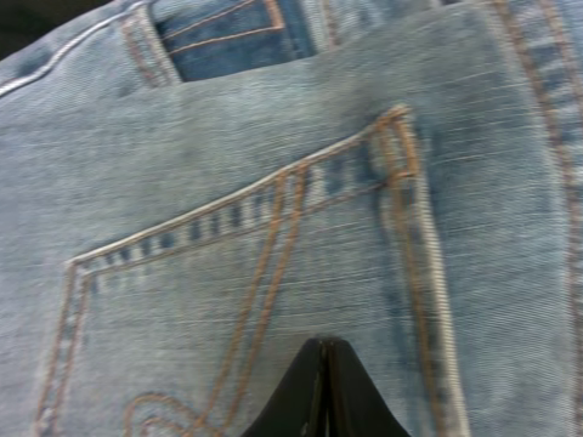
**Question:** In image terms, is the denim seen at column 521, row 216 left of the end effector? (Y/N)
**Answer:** N

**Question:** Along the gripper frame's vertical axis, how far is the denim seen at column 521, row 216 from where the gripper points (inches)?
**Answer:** 1.2 in up

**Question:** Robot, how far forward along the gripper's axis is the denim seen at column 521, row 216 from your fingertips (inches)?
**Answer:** 0.8 in

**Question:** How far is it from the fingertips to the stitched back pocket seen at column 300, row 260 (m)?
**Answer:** 0.028 m

